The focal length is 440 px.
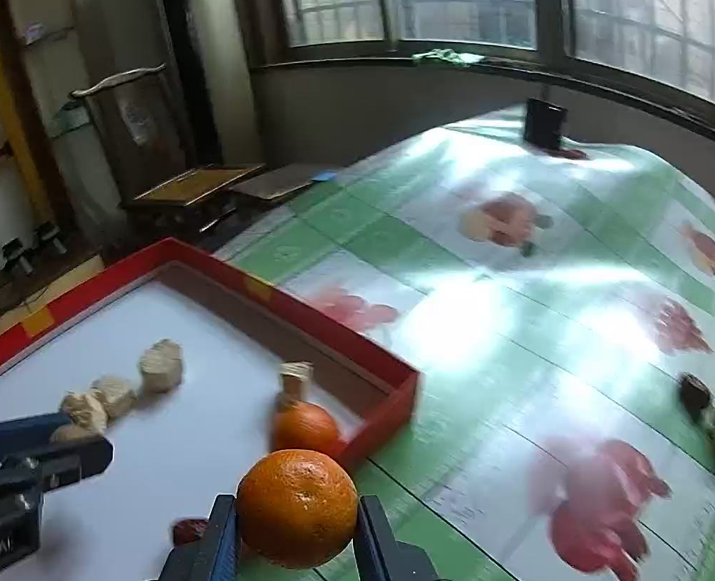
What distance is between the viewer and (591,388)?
0.245 meters

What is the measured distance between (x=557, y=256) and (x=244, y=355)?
0.935 ft

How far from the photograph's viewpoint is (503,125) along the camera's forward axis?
55.9 cm

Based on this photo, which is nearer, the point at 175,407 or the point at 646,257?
the point at 175,407

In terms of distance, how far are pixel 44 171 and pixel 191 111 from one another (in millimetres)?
689

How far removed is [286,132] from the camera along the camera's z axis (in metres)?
1.960

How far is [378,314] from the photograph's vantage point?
312 mm

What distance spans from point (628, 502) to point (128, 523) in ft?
0.834

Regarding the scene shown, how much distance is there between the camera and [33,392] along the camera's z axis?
0.787ft

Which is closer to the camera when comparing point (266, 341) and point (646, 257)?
point (266, 341)

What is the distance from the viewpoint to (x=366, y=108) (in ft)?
5.461

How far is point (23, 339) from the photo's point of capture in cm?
27.2

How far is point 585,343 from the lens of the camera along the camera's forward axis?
281mm

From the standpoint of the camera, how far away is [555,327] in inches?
11.66

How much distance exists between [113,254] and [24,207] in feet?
1.719

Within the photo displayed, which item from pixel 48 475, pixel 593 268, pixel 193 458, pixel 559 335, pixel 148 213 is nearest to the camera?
pixel 48 475

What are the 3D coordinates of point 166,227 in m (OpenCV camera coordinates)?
(-0.695, -0.262, 1.518)

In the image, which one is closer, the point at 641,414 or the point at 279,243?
the point at 641,414

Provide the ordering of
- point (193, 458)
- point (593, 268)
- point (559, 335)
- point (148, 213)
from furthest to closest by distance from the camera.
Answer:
point (148, 213)
point (593, 268)
point (559, 335)
point (193, 458)

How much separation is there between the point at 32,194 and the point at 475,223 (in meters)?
1.891

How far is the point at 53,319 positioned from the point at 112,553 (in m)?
0.220

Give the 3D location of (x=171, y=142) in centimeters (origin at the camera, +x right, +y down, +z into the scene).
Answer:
(-74.5, -66.9, 167.8)

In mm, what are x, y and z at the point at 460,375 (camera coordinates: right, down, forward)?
(64, 49, 258)
